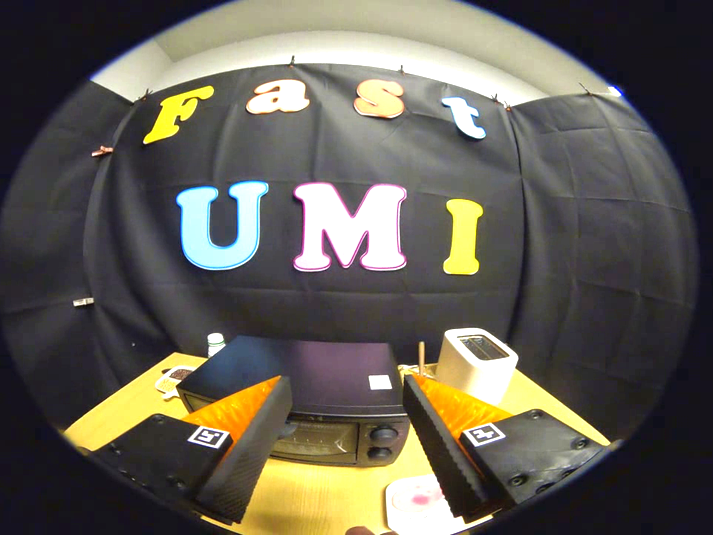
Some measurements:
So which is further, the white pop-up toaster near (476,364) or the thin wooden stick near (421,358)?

The thin wooden stick.

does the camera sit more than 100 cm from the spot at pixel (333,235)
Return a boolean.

False

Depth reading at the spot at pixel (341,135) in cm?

76 cm.

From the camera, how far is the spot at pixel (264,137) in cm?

73 cm.

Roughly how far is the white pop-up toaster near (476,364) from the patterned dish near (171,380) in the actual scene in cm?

74 cm.

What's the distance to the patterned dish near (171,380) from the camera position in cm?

43 cm.

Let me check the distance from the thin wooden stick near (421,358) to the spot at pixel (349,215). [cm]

54 cm.

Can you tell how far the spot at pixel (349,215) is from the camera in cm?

79 cm.

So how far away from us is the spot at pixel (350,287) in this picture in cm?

80 cm.

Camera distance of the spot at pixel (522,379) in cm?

46 cm.

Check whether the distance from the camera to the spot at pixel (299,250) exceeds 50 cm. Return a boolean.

True

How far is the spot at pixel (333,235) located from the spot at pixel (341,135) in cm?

43 cm.

